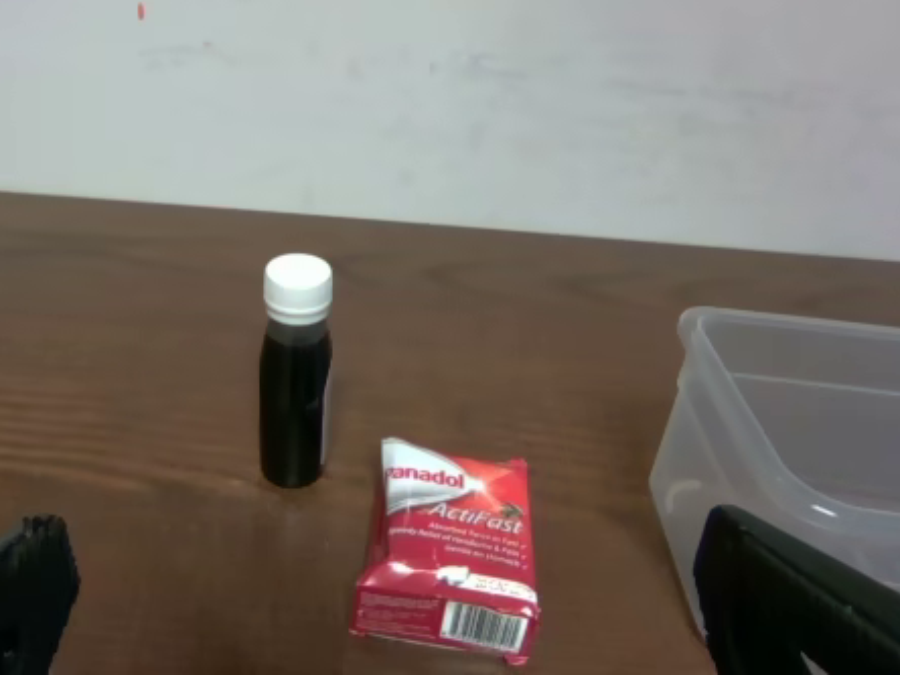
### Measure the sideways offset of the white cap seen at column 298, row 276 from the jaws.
For the white cap seen at column 298, row 276: 1.2in left.

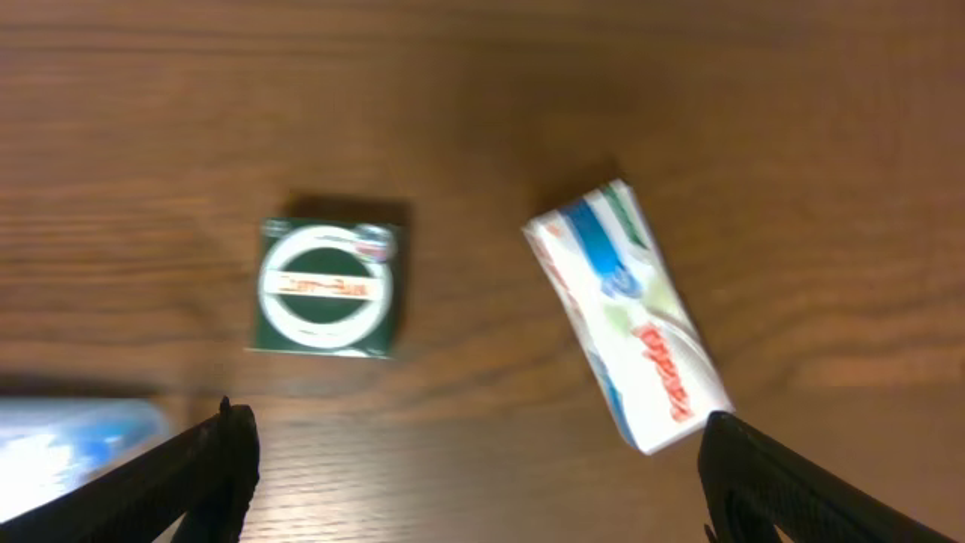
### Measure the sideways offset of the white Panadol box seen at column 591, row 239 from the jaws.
For the white Panadol box seen at column 591, row 239: 2.1in right.

